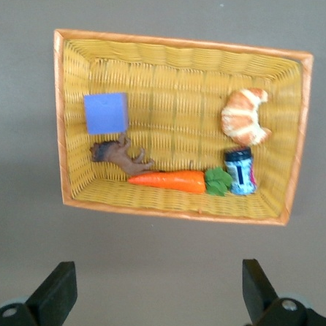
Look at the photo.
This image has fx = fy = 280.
Q: How far forward must the end effector still travel before its fingertips come level with the yellow wicker basket seen at (177, 42)?
A. 39 centimeters
B. 28 centimeters
A: B
Q: Which way is the yellow wicker basket seen at (177, 42) from the fingertips, left or right, and how far?
A: 1 centimeter right
